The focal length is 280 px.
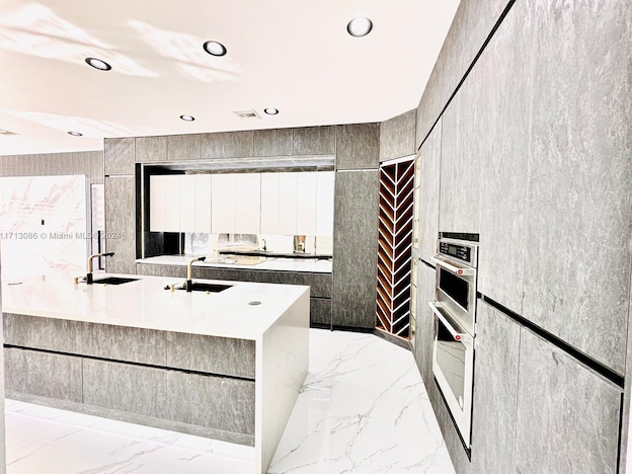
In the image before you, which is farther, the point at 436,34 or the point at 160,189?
the point at 160,189

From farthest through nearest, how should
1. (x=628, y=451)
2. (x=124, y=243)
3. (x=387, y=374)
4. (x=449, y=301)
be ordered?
(x=124, y=243) → (x=387, y=374) → (x=449, y=301) → (x=628, y=451)

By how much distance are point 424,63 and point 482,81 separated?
111cm

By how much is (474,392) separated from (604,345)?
846mm

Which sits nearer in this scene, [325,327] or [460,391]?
[460,391]

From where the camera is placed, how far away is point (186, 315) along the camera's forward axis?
168cm

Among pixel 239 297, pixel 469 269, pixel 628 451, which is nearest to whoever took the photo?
pixel 628 451

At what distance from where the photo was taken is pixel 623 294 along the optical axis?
22.0 inches

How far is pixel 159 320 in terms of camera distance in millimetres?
1588

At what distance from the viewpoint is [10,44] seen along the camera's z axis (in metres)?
1.98

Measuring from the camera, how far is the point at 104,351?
1888 millimetres

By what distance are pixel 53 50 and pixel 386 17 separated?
93.5 inches

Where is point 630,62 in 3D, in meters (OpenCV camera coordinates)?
(0.61, -0.34, 0.55)

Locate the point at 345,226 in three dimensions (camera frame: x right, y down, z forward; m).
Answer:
(0.38, -0.14, 3.59)

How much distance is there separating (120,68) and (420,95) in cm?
263

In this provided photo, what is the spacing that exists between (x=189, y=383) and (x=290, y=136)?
3.02 m

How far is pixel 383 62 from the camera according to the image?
7.10 feet

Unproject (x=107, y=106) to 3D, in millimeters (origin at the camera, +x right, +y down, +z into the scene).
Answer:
(-2286, -1429, 3088)

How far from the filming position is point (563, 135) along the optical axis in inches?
28.9

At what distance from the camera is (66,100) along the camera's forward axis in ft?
9.57

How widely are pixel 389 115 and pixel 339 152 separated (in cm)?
71

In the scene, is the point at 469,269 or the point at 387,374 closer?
the point at 469,269

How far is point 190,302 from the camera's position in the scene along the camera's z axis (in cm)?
196
